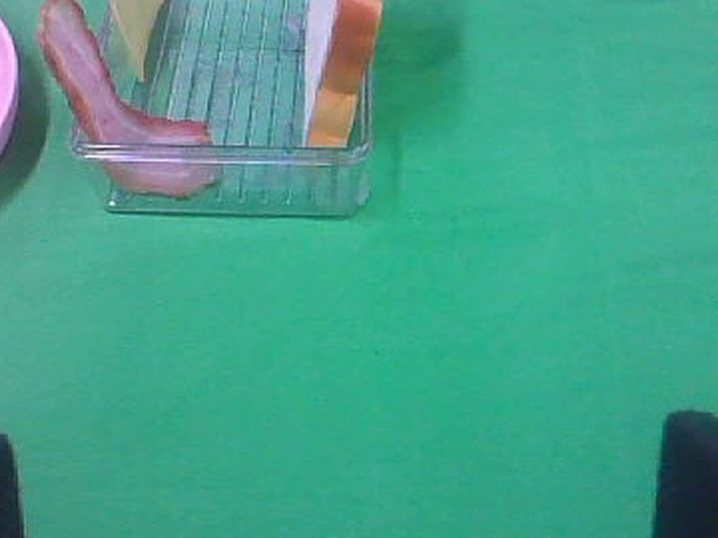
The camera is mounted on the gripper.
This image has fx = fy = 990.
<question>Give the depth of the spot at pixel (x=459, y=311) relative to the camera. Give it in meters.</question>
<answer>0.430</answer>
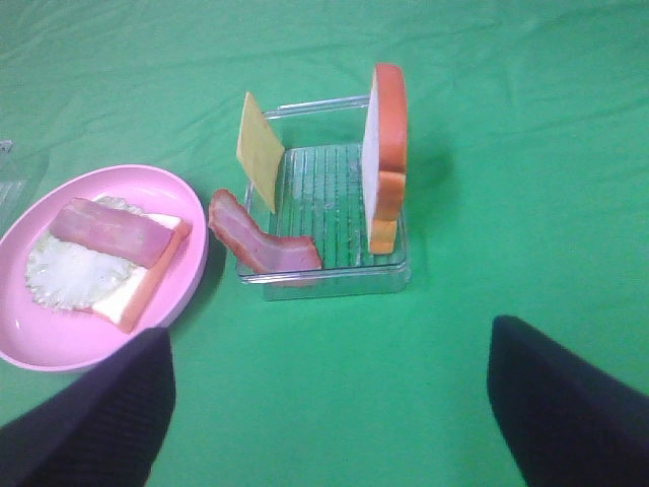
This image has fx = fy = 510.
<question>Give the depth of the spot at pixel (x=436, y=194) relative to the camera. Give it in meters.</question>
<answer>0.452</answer>
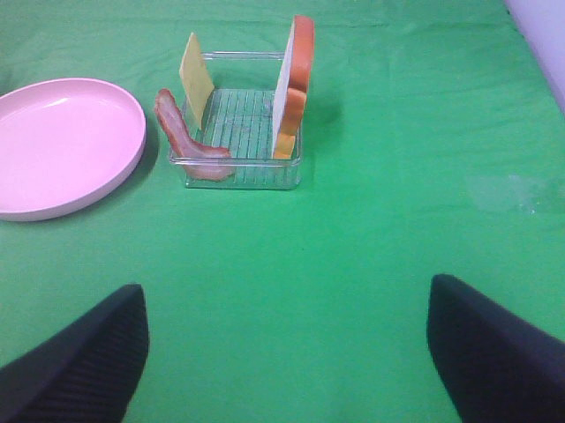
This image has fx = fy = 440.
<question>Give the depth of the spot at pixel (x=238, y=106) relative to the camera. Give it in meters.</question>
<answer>0.552</answer>
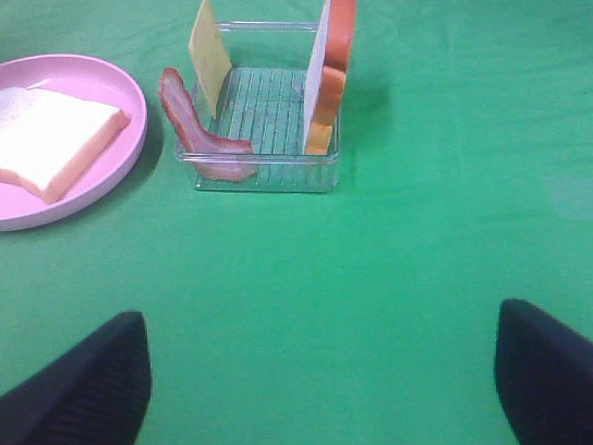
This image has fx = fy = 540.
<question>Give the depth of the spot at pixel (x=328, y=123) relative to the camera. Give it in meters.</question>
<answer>0.447</answer>
